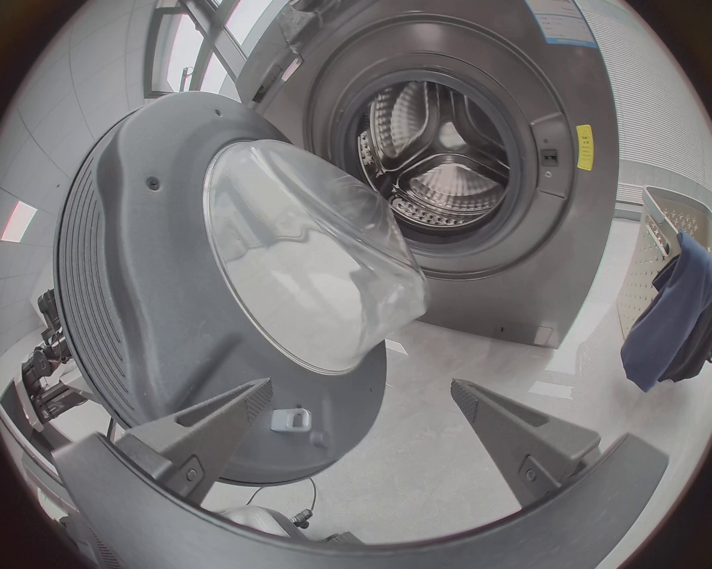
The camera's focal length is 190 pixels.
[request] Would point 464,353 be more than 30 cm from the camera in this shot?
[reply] yep
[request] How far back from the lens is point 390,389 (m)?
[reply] The z-distance from the camera to point 390,389 is 0.516 m.
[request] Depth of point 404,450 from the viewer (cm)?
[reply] From the lens, point 404,450 is about 37.6 cm away.
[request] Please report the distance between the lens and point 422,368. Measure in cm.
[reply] Measured from the camera, point 422,368 is 51.8 cm away.
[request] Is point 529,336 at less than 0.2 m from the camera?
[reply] nope
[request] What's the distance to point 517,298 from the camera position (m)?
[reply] The range from the camera to point 517,298 is 0.319 m.
